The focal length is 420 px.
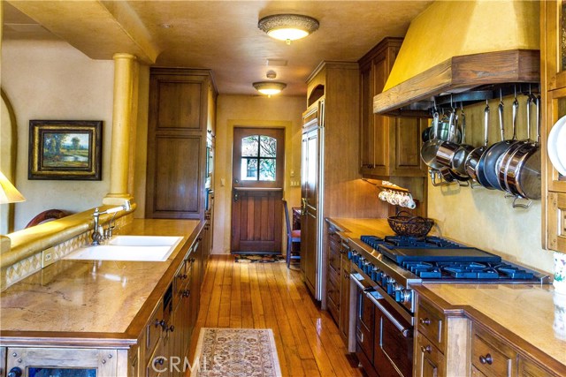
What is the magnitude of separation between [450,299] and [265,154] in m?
5.56

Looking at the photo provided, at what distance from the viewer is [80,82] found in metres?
3.96

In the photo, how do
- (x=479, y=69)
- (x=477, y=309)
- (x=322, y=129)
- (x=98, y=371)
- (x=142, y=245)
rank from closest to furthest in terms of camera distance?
(x=98, y=371) < (x=477, y=309) < (x=479, y=69) < (x=142, y=245) < (x=322, y=129)

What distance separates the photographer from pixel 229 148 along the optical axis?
22.1ft

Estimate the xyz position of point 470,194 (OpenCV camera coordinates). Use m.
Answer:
(1.18, 0.04, 2.62)

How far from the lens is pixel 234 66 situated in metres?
4.77

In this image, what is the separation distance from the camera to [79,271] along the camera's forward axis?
76.5 inches

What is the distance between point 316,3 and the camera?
2900mm

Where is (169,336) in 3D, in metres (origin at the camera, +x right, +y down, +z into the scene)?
(-0.53, 0.70, 1.96)

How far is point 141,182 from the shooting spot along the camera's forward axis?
4.63m

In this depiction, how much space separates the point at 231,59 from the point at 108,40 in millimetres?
1484

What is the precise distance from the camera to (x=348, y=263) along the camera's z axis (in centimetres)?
323

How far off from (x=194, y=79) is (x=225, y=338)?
9.45 feet

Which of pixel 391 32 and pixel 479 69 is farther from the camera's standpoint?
pixel 391 32

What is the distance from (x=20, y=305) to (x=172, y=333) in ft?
2.58

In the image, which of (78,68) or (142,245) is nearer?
(142,245)

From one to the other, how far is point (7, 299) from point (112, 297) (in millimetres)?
366

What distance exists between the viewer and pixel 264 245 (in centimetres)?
700

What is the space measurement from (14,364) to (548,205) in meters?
1.93

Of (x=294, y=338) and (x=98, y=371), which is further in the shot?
(x=294, y=338)

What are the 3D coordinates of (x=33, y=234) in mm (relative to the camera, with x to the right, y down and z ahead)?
(-1186, 218, 1977)

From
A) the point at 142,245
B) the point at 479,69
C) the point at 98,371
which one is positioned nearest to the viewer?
the point at 98,371

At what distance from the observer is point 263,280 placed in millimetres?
5340
